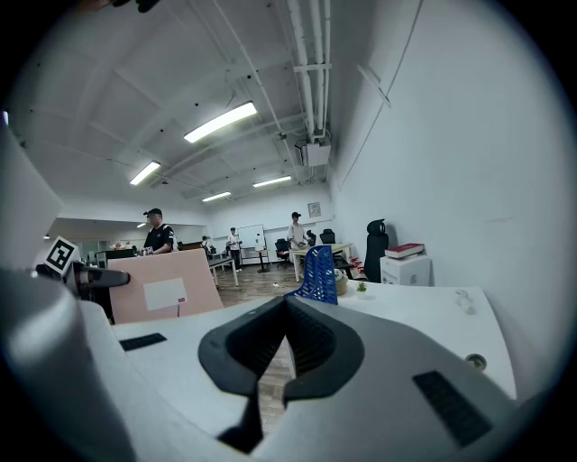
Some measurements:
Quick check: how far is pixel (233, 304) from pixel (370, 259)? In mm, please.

2431 mm

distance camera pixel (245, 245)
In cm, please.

580.8 cm

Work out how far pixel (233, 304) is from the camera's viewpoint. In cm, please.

229.7 cm

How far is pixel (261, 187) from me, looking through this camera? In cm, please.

540.8 cm

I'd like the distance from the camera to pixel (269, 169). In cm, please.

444.1 cm

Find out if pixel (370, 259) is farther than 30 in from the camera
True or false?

true

